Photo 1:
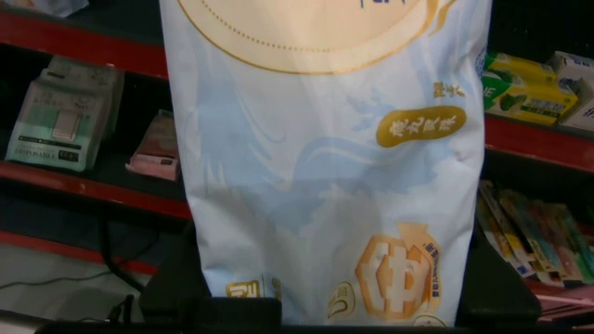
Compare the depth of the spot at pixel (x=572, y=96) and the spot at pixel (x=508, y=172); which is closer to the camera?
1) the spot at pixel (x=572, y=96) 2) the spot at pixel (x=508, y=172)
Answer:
1
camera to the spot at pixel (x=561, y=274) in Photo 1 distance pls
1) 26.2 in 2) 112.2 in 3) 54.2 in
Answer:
1
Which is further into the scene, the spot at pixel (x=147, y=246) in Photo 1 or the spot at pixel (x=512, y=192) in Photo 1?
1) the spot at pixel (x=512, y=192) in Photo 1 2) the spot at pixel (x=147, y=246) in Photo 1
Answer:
2
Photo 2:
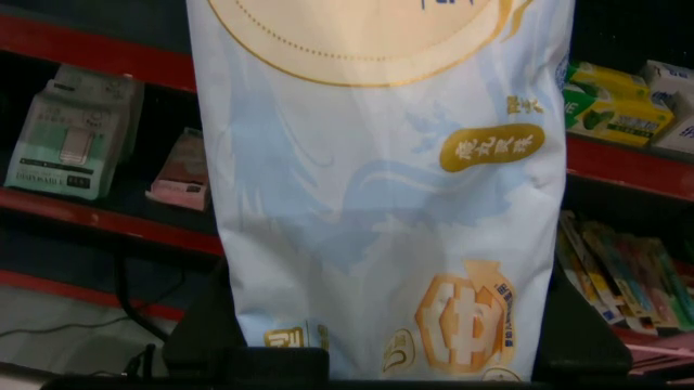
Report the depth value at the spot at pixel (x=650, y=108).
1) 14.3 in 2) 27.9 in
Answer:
1
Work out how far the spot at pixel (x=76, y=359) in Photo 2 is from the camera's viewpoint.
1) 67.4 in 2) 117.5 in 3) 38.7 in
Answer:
3
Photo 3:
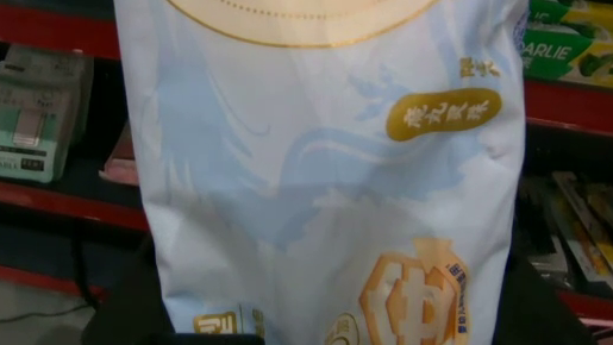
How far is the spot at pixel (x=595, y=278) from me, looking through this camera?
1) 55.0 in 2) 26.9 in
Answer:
2
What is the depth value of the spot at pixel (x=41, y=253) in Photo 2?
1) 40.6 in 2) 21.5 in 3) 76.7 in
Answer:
1
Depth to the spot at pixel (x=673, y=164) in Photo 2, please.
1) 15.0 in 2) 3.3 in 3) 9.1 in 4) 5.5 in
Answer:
1
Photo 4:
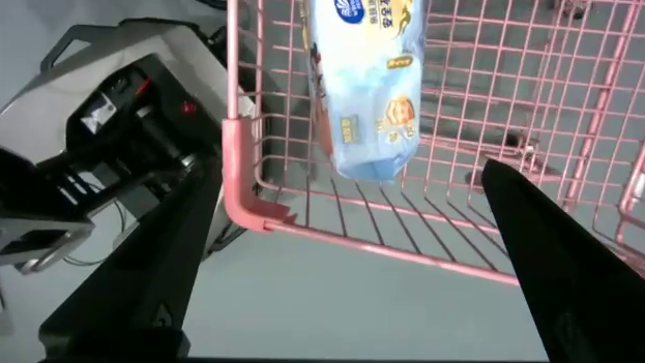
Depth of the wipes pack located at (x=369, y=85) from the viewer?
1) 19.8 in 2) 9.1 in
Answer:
2
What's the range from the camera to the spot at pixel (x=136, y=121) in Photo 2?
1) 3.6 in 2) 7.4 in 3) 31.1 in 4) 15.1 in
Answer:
3
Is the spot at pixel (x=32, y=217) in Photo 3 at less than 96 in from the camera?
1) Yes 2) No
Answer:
1
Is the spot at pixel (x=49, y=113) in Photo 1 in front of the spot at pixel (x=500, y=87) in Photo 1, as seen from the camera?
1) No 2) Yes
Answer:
1
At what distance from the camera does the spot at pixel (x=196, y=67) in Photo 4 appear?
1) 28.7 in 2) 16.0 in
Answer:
1
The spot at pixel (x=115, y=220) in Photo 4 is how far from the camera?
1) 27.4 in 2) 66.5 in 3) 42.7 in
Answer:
3
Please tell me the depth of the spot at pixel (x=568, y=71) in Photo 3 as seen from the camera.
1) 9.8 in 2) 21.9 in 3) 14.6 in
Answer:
3
